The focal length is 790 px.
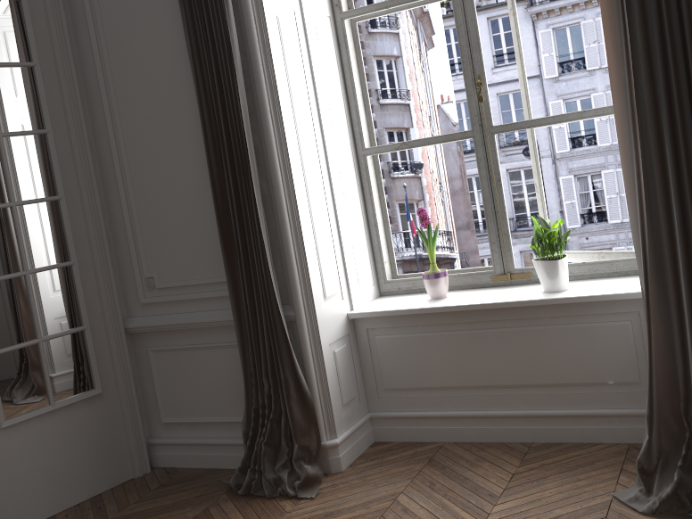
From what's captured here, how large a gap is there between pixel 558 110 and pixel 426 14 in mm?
1417

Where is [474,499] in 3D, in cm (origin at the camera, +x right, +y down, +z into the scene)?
(53, 98, 326)

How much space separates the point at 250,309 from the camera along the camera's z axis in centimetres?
379

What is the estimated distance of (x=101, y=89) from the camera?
13.4 feet

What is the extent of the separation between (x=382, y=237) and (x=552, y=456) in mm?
1483

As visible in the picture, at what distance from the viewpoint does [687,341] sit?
287 centimetres

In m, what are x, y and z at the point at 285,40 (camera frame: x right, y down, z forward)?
(-0.29, -1.05, 3.73)

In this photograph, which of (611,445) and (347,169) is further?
(347,169)

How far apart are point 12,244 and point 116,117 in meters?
0.82

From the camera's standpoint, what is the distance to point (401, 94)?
691 centimetres

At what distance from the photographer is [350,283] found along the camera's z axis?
13.3 ft

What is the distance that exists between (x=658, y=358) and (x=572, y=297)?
0.58 meters

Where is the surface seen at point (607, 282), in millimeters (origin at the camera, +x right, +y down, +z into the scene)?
(1229, 107, 3667)

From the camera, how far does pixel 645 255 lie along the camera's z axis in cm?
287

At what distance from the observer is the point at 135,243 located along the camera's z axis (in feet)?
13.7

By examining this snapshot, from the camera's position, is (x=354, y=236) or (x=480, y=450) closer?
(x=480, y=450)

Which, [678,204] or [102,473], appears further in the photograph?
[102,473]

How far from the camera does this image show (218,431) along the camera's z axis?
4.15 metres

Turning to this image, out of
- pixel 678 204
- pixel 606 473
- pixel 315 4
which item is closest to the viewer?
pixel 678 204

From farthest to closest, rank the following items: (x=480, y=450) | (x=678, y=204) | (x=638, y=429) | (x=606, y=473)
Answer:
1. (x=480, y=450)
2. (x=638, y=429)
3. (x=606, y=473)
4. (x=678, y=204)

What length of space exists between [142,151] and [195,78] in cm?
58

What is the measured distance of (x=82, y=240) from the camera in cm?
407

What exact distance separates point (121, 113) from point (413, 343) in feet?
6.23
